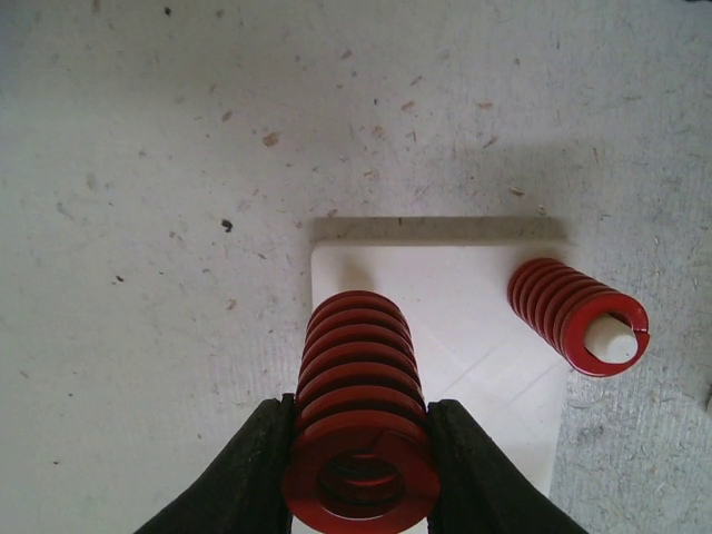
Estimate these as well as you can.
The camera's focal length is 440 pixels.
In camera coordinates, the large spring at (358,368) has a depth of 0.093 metres.
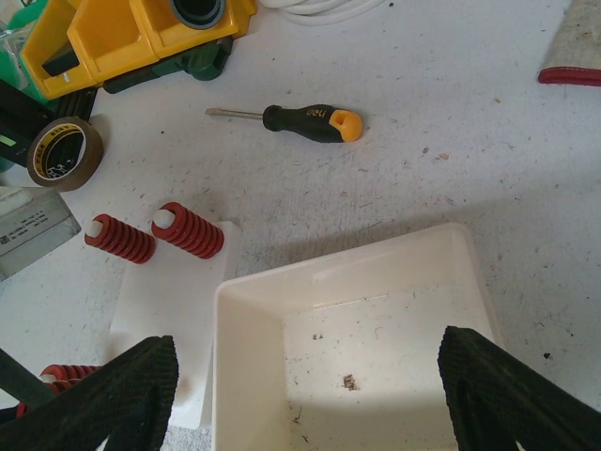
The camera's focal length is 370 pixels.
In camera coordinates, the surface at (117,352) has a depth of 0.306 metres.
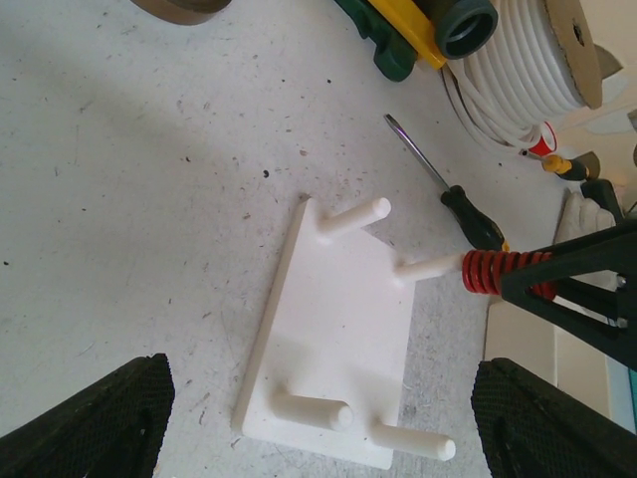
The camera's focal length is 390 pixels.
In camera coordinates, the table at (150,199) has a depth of 0.223 metres.
